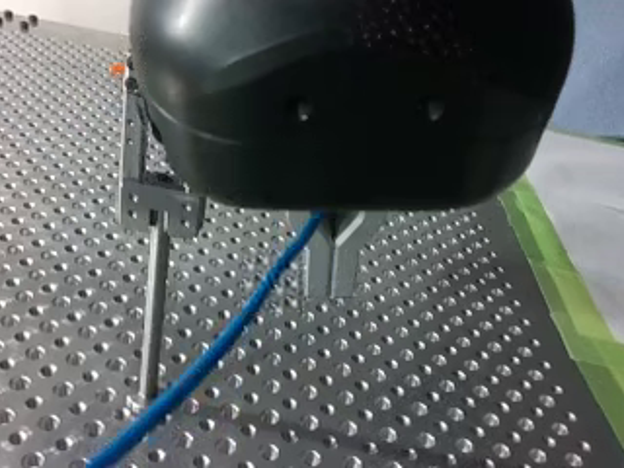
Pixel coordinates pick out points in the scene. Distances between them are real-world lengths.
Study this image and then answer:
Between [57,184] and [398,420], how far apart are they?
0.29 metres

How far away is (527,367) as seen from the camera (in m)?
0.37

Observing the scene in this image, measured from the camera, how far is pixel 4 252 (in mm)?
350

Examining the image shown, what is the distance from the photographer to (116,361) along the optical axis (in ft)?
0.99

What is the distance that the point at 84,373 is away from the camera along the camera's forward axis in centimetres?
28.8

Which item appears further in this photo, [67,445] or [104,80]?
[104,80]

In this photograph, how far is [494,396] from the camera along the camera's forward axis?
0.34 m

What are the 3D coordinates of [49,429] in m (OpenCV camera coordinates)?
(-0.117, 0.087, 0.258)

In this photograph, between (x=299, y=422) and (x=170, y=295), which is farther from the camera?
(x=170, y=295)

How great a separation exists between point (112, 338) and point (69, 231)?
10.5cm

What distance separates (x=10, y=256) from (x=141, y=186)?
184 millimetres

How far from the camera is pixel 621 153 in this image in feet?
2.53

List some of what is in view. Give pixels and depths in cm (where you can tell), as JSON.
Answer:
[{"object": "blue cable", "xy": [209, 355]}, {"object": "metal clip", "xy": [158, 205], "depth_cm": 21.6}]

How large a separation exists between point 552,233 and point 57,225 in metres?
0.40

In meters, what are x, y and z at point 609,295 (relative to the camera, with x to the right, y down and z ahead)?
(0.228, 0.047, 0.466)

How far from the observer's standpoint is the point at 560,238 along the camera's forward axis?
1.732 ft

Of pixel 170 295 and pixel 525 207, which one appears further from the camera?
pixel 525 207

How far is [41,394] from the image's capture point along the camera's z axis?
0.27 meters
